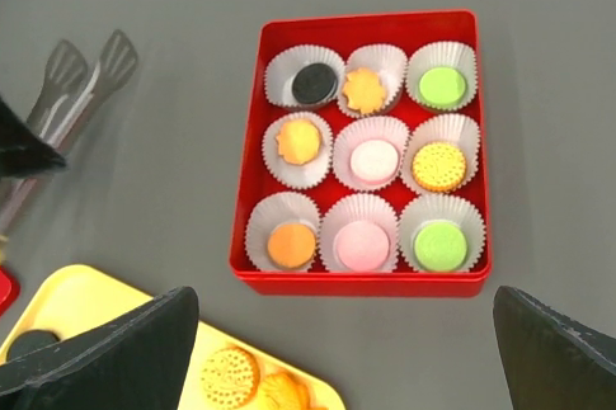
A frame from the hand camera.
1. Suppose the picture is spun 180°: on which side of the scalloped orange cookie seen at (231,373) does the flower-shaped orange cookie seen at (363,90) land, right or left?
Left
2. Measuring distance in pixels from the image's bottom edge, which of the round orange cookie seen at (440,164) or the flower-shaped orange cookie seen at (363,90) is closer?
The round orange cookie
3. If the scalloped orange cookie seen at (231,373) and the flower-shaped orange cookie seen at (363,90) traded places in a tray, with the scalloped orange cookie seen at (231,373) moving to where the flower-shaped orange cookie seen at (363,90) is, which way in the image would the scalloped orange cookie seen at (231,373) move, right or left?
Right
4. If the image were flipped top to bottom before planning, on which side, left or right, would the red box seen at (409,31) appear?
Right
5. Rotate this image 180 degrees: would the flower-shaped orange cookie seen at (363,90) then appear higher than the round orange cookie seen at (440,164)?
No
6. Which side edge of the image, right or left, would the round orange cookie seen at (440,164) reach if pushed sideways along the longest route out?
Left
